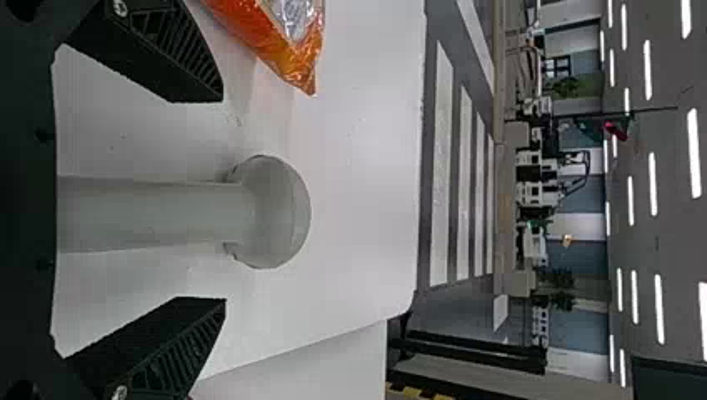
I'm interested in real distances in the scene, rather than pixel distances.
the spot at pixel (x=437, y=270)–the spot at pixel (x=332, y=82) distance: 10.1 ft
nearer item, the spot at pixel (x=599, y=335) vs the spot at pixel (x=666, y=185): the spot at pixel (x=666, y=185)
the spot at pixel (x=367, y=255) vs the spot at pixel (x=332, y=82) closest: the spot at pixel (x=332, y=82)
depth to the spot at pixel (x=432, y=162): 10.4 ft
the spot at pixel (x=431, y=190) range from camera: 10.2 ft
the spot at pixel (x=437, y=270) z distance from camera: 10.7 ft
